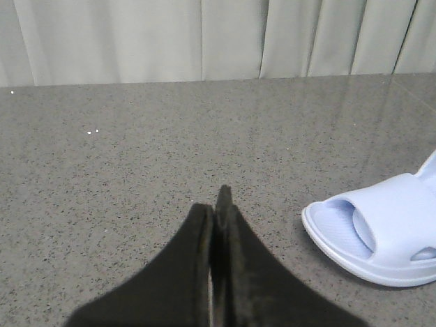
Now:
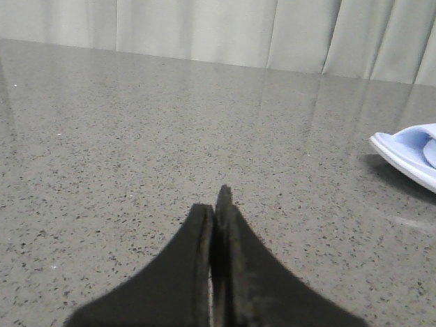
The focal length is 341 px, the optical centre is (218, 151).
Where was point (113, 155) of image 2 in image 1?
[41, 291]
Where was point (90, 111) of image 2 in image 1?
[11, 214]
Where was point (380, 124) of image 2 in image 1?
[316, 159]
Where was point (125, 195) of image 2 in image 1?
out of view
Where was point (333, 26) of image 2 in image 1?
[263, 31]
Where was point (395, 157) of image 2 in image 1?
[325, 246]
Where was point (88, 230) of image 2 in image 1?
out of view
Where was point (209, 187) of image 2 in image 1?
hidden
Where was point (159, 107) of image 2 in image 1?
[88, 184]
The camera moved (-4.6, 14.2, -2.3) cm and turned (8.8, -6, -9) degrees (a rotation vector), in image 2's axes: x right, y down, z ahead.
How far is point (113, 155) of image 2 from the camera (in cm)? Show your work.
Same point in image 1: (41, 291)
Lens distortion: small
With the camera's turn undone = (41, 291) rotated by (-8.8, 6, 9) degrees = (50, 319)
Disparity in y = 319 − 155 = 164 px
Pixels from centre = 319 − 151 = 168 px
Depth = (focal length × move down − pixels from centre × move ahead) ÷ disparity = (341 × 14.2 − 168 × (-2.3)) ÷ 164 = (4842.2 − (-386.4)) ÷ 164 = 5228.6 ÷ 164 = 31.9 cm
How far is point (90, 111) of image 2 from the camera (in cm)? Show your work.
Same point in image 1: (11, 214)
Lens distortion: small
With the camera's turn undone = (11, 214) rotated by (-8.8, 6, 9) degrees = (40, 234)
Disparity in y = 234 − 111 = 123 px
Pixels from centre = 234 − 151 = 83 px
Depth = (focal length × move down − pixels from centre × move ahead) ÷ disparity = (341 × 14.2 − 83 × (-2.3)) ÷ 123 = (4842.2 − (-190.9)) ÷ 123 = 5033.1 ÷ 123 = 40.9 cm
